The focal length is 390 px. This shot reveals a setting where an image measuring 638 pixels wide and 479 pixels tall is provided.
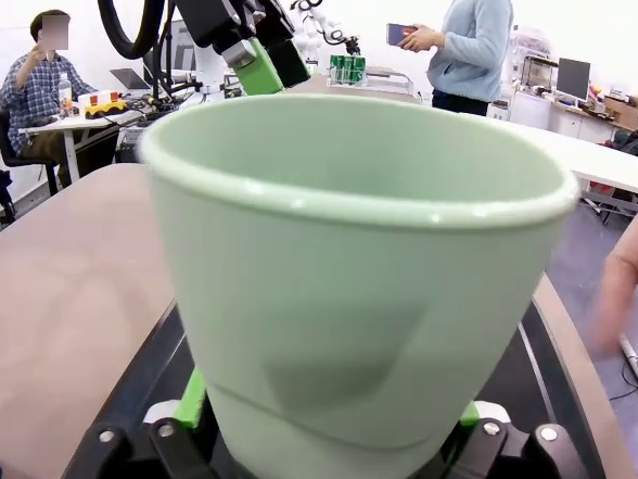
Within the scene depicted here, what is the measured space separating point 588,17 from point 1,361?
517.2 cm

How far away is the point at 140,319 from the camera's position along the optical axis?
0.259 meters

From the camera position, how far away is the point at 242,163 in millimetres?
103

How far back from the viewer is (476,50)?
1.322 m

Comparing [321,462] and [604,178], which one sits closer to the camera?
[321,462]

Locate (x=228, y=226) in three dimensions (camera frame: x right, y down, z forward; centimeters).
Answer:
(-1.1, -0.2, 4.8)

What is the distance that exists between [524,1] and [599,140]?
6.251ft

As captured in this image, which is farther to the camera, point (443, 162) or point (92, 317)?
point (92, 317)

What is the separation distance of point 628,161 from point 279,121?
4.775ft

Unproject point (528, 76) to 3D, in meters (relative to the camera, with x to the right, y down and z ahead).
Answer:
(2.410, -1.903, 3.811)

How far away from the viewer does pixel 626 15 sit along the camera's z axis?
2.949 m

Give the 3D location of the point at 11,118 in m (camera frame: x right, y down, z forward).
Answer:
(-1.762, -0.703, 1.674)

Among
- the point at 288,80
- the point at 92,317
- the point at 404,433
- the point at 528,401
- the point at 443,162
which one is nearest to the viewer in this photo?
the point at 404,433

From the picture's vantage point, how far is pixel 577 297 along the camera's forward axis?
1.868 m

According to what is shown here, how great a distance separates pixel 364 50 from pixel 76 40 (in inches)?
102.80

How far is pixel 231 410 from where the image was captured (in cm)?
7.4

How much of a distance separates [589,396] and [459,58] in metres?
1.482

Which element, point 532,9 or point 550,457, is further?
point 532,9

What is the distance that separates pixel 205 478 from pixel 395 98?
1.576 meters

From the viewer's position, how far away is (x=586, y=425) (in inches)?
6.72

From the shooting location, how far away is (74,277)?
0.296 metres

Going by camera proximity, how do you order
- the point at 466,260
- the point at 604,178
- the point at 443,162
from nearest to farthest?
the point at 466,260
the point at 443,162
the point at 604,178

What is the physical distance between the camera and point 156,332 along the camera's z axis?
0.741 ft
